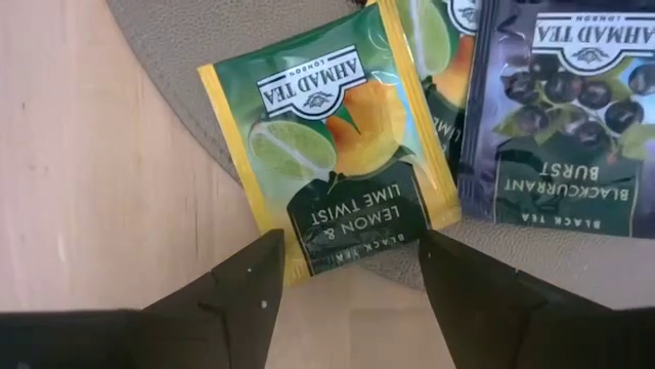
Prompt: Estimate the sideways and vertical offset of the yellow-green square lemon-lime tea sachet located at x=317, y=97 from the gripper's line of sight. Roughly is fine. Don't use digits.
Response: thirteen millimetres left / forty-five millimetres up

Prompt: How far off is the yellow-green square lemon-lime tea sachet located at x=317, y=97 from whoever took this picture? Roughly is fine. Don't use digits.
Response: one hundred five millimetres

